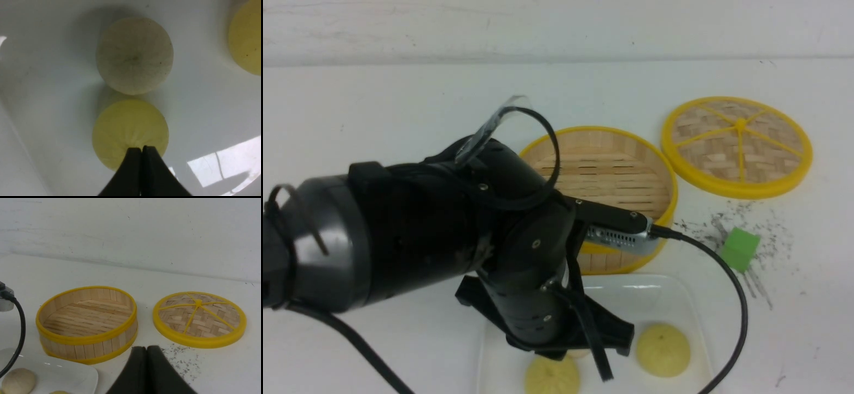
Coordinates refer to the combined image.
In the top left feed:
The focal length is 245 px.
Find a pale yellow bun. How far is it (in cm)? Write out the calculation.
Pixel: (129, 131)
Opposite edges: (92, 143), (165, 121)
Span in the image = sqrt((165 - 92)^2 + (143 - 121)^2) = 76 px
Actual span ≈ 5.2 cm
Depth = focal length * actual span / span in the image = 245 * 5.2 / 76 = 16.8 cm
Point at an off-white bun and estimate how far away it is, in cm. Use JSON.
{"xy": [135, 55], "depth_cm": 15.2}
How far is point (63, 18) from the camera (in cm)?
17.9
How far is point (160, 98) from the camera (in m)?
0.192
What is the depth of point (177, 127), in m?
0.197
